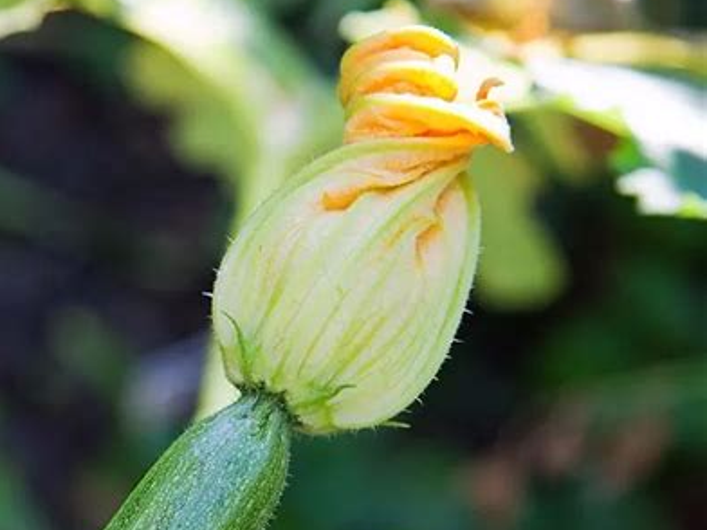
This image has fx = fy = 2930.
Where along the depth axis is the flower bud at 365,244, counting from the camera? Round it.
73 cm
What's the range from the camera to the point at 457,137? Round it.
73 cm
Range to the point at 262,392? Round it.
75 cm
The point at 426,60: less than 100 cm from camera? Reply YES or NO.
YES
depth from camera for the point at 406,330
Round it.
73 cm
